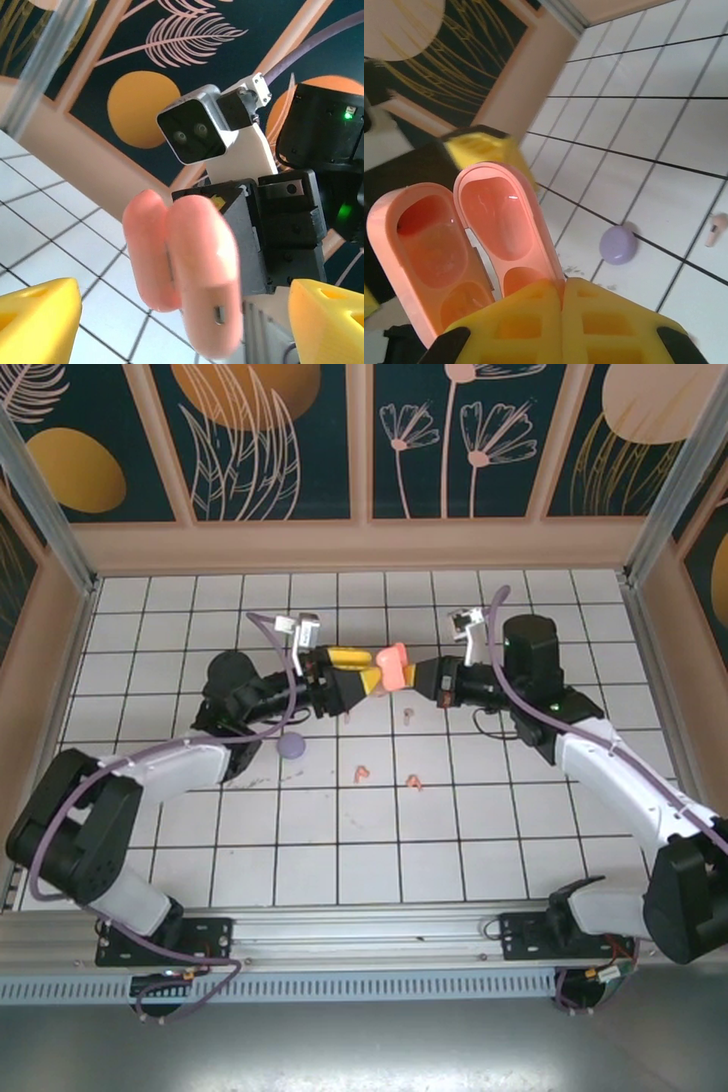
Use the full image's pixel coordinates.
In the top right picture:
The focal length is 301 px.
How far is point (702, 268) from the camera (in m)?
0.300
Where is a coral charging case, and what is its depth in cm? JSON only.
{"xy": [465, 242], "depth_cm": 9.4}
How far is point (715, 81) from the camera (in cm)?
38.6
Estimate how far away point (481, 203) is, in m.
0.085
